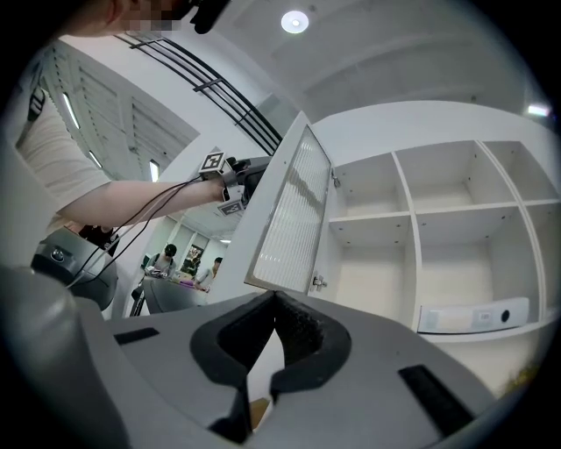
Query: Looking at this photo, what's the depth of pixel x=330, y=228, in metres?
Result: 0.478 metres.
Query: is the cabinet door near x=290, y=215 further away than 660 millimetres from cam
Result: No.
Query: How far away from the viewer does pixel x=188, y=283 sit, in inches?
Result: 35.7 inches.
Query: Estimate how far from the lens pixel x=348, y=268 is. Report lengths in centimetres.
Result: 55.1 centimetres.
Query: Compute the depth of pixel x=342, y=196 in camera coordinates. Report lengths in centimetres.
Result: 65.2 centimetres.
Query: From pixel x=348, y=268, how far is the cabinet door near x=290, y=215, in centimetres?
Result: 43.2 centimetres.
